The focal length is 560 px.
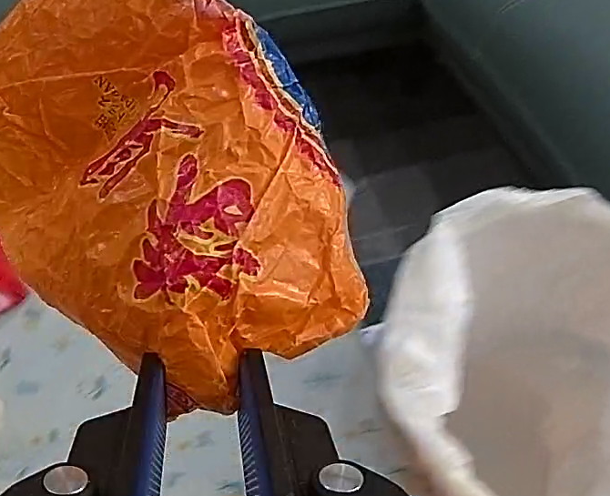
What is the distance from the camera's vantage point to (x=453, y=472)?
27.2 cm

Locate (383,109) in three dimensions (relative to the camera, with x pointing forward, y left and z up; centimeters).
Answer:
(120.9, -17.8, 29.9)

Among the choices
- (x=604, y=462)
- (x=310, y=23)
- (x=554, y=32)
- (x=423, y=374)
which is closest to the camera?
(x=423, y=374)

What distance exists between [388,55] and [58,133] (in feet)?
4.223

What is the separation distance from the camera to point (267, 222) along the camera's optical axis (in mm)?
122

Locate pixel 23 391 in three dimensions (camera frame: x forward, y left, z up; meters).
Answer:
(0.338, 0.186, -0.099)

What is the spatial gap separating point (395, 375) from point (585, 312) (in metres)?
0.237

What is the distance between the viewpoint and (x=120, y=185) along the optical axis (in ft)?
0.405

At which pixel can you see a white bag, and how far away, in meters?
[556, 350], 0.478 meters

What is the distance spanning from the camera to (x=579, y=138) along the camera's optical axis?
2.090 feet

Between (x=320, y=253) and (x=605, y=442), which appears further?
(x=605, y=442)

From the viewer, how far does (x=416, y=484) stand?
0.298 metres

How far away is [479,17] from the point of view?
800mm

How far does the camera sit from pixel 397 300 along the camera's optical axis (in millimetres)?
329

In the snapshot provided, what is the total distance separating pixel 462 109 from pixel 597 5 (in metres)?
0.509

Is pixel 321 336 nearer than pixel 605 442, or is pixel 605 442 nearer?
pixel 321 336

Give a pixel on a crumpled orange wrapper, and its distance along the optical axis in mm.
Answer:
(165, 177), 119 mm

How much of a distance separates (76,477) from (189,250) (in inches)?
2.10

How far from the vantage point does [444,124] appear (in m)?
1.174
